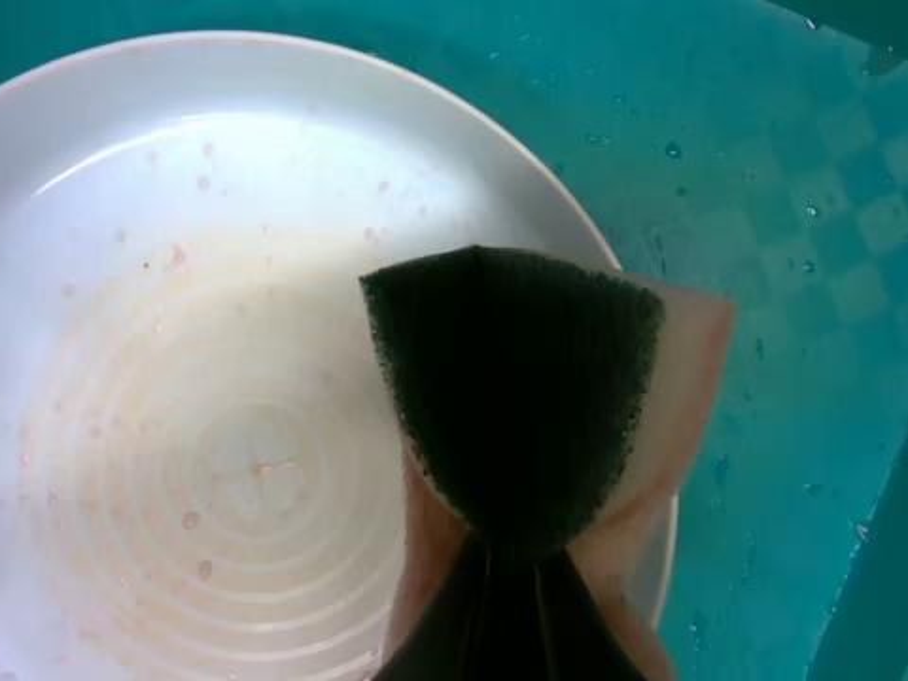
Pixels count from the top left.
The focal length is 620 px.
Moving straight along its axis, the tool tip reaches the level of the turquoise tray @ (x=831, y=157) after 3 inches.
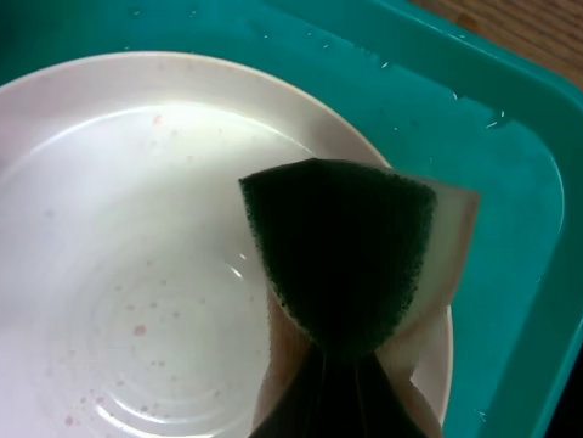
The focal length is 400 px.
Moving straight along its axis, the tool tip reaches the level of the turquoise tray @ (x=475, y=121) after 3 inches.
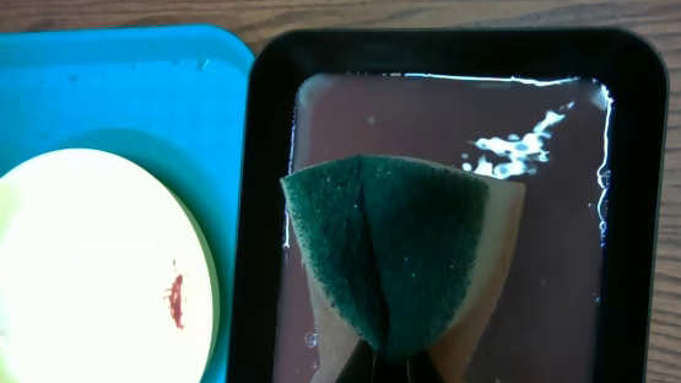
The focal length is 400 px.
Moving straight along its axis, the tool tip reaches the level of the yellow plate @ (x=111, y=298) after 5 inches.
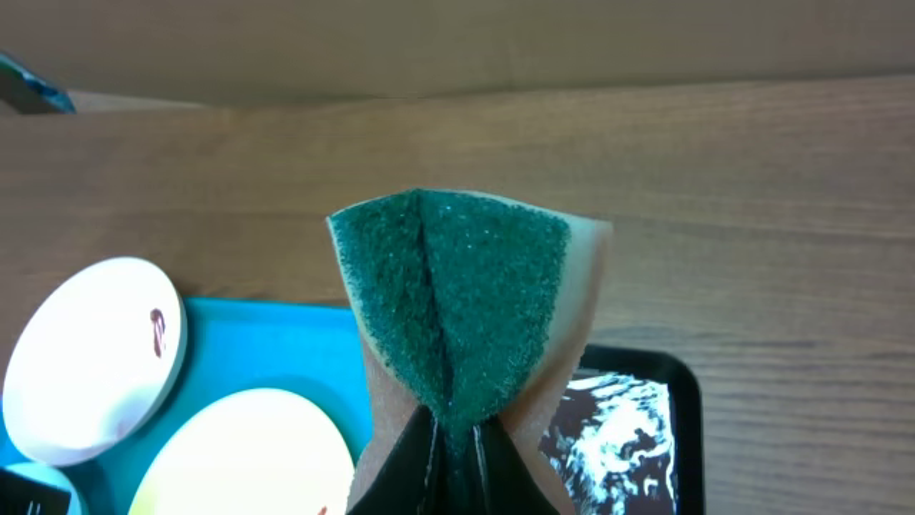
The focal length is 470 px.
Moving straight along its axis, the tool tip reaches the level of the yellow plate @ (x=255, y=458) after 8 inches.
